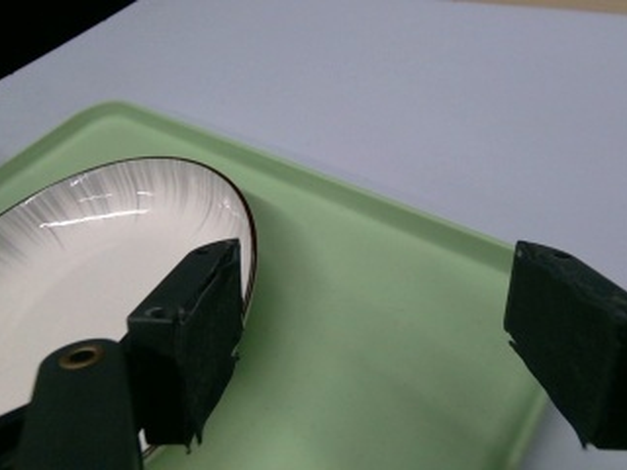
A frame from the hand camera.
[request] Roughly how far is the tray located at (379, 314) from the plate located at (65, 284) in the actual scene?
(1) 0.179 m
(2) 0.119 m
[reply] 1
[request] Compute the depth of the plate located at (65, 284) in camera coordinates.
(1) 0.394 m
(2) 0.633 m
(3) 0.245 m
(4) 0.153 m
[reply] 3
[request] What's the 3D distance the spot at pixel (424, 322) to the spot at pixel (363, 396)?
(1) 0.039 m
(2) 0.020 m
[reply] 1
